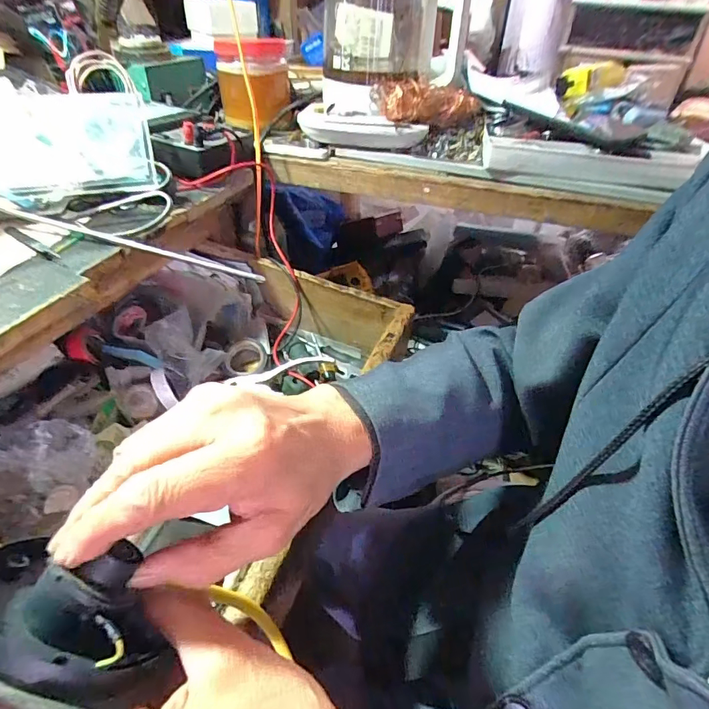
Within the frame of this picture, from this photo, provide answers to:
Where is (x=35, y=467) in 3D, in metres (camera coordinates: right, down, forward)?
(-0.260, 0.092, 0.365)

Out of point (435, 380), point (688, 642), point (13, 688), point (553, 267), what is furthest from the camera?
point (553, 267)

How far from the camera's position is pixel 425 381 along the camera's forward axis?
32.4 cm

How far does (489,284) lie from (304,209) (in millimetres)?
414

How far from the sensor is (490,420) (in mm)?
345

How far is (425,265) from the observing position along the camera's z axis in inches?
38.17

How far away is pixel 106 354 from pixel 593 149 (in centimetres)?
58.6

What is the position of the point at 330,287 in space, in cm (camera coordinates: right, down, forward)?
(-2.9, -8.1, 54.1)

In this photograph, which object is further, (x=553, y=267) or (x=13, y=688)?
(x=553, y=267)

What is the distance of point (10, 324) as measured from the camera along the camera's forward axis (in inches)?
12.68

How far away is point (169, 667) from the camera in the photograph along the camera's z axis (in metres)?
0.19

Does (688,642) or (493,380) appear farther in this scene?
(493,380)

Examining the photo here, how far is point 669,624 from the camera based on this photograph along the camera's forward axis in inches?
7.60

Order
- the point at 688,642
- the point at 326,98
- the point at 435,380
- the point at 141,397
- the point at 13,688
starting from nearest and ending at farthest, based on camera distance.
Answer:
the point at 13,688 → the point at 688,642 → the point at 435,380 → the point at 141,397 → the point at 326,98

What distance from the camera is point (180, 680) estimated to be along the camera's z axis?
192 mm

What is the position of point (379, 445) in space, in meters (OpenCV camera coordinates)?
(0.016, 0.057, 0.279)

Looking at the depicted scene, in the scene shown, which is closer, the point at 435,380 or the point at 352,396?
the point at 352,396

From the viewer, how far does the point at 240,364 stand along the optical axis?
0.54 metres

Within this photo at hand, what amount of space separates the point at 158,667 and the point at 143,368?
344mm

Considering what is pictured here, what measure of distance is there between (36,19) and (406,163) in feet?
1.62

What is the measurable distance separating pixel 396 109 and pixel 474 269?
464mm

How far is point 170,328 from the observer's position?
1.615 feet

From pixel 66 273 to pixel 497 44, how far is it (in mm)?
2398
